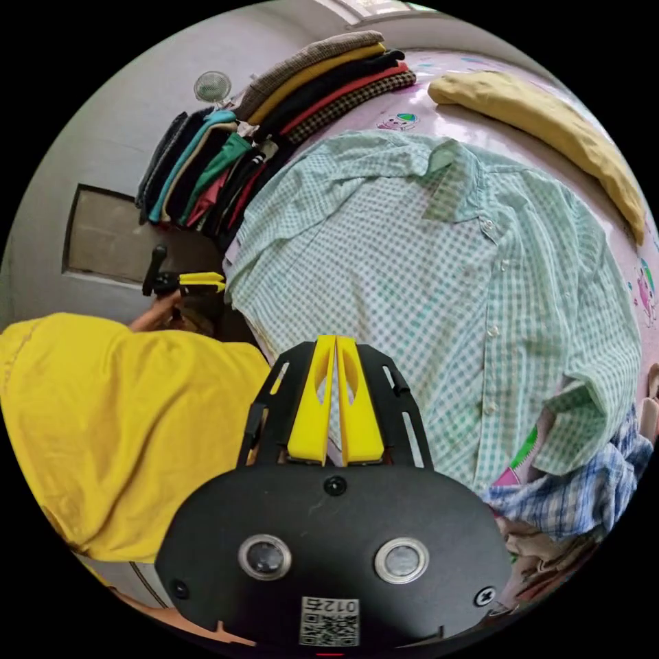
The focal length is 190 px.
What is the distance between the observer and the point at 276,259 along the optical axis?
1.478 ft

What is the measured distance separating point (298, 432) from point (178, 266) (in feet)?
7.527

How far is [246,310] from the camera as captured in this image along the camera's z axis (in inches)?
19.49

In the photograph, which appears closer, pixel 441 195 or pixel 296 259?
pixel 441 195

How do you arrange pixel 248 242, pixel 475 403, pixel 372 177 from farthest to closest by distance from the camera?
1. pixel 248 242
2. pixel 372 177
3. pixel 475 403

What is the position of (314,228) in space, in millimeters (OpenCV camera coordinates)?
(-35, -248, 400)

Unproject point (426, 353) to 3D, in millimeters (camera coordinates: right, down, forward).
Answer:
(136, 23, 253)

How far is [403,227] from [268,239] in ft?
1.184

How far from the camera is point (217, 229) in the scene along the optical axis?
622 mm

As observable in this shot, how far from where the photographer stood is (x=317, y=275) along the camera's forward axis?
0.376 meters

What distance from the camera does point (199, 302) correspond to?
6.601 ft

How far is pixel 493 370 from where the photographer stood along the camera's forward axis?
19.4 centimetres

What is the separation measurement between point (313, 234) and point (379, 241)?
0.165m

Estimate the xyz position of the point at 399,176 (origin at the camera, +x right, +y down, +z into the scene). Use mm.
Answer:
(139, -322, 293)

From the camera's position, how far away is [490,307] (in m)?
0.207

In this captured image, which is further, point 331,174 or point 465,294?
point 331,174

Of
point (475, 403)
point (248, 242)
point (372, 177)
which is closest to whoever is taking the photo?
point (475, 403)

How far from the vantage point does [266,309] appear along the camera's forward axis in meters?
0.443

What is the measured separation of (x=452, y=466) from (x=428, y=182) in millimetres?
465

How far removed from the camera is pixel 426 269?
0.862ft

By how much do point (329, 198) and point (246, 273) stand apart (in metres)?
0.307

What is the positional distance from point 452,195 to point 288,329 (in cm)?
39.1

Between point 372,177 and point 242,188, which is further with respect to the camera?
point 242,188
